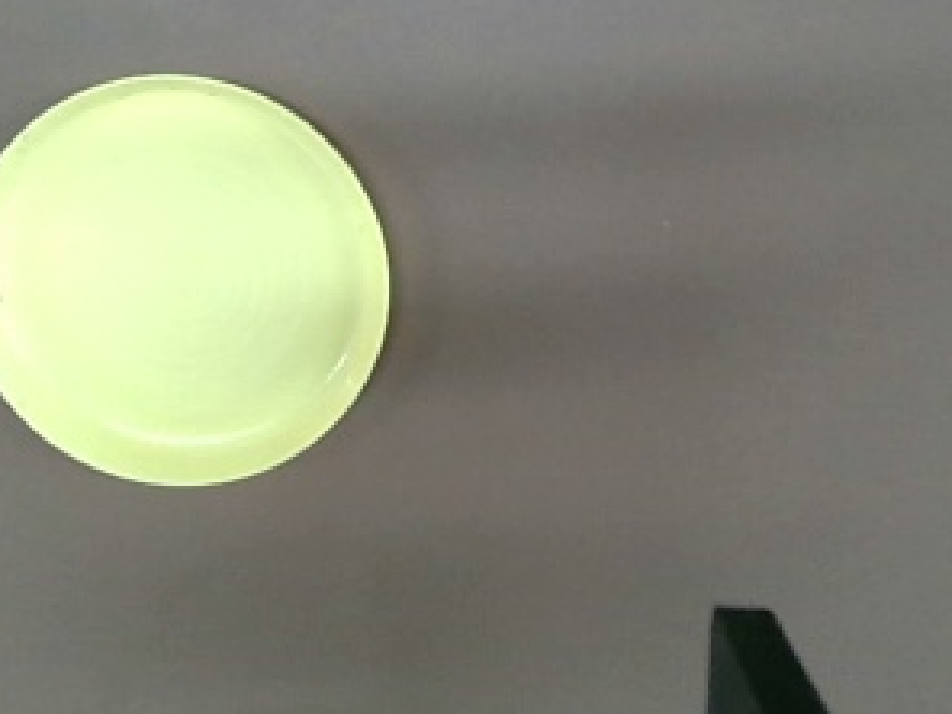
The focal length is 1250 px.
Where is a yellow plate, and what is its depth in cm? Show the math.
Location: (175, 246)
Edges: (175, 78), (175, 484)
Size in the image = 484 - 78 = 406 px
True size ~ 18.2 cm
Depth = focal length * true size / size in the image = 1250 * 18.2 / 406 = 56.0 cm
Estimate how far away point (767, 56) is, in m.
0.538
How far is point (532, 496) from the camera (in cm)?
57.4
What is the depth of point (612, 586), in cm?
58.1
